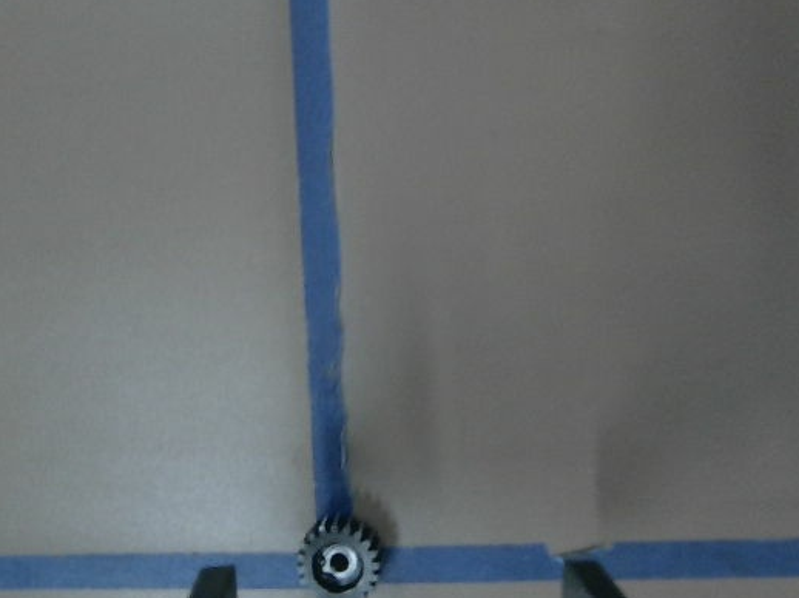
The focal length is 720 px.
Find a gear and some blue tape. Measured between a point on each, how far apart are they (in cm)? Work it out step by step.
Gear: at (338, 560), depth ≈ 18.6 cm
Blue tape: at (329, 329), depth ≈ 18.8 cm
Offset across the image ≈ 6.0 cm
Depth offset = 18.8 - 18.6 = 0.2 cm
Total distance = sqrt(offset across the image^2 + depth offset^2) = sqrt(6.0^2 + 0.2^2) = 6.0 cm
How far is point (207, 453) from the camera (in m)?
0.195
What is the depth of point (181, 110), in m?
0.189
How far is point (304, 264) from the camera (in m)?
0.188
